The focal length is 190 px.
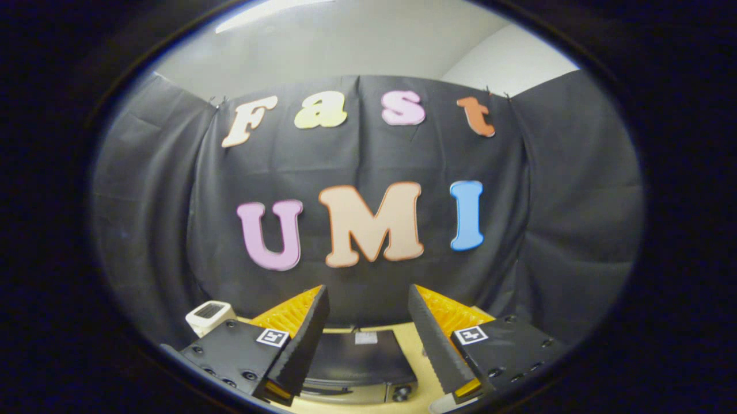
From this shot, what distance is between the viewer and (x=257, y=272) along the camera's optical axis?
2.085ft

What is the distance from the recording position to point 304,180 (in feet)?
2.188

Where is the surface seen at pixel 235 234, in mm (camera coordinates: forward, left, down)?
(632, 570, 94)

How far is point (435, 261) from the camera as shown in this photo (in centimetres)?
69.9

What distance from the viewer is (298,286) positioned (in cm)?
65.3

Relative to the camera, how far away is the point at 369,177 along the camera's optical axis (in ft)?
2.250

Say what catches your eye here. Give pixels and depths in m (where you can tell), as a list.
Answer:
- light table (415, 351): 0.450 m
- black cloth wall (368, 161): 0.691 m
- toaster oven (360, 365)

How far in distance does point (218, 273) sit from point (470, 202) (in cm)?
117.4

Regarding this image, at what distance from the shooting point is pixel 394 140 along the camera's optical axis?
2.308 feet

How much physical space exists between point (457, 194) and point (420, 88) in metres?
0.658

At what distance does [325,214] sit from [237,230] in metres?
0.398

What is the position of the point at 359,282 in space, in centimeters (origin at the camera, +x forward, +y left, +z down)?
(67.1, 5.0, 29.3)

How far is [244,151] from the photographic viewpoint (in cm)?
65.4

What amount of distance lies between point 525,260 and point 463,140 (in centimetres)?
75.7

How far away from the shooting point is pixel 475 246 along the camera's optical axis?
2.342 feet
